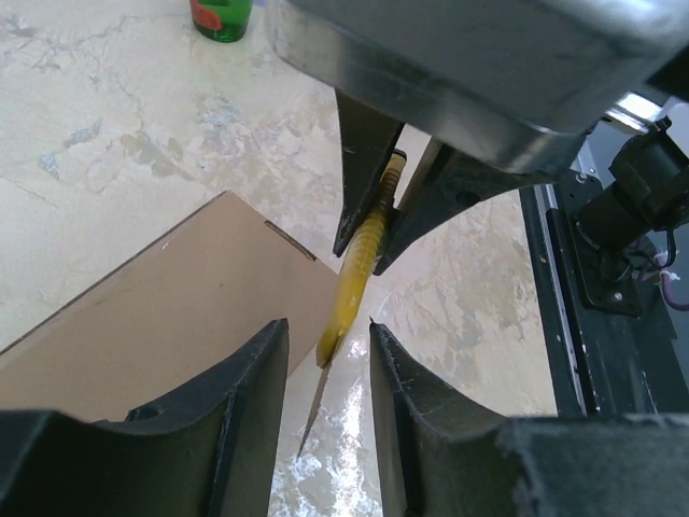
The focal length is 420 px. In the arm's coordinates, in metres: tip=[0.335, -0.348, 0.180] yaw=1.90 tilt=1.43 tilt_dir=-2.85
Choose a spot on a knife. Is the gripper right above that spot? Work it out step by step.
Knife: pixel (357, 264)
Going straight down, the gripper lands at: (328, 331)
Error right in the picture: about 0.007 m
Error up in the picture: about 0.022 m
Picture right, in the arm's axes = (cos(yaw), sin(yaw)) = (cos(1.90), sin(1.90)) = (-0.323, 0.946)
Picture up, in the arm's axes = (-sin(yaw), cos(yaw)) = (-0.946, -0.323)
Move = error right * picture right + error up * picture up = 0.007 * (-0.323, 0.946) + 0.022 * (-0.946, -0.323) = (-0.023, 0.000) m
New position = tip + move = (0.335, -0.348) + (-0.023, 0.000) = (0.312, -0.348) m
Length of the move = sqrt((-0.023)^2 + 0.000^2) = 0.023 m
Lined up (within 0.02 m)? 0.023 >= 0.02, so no
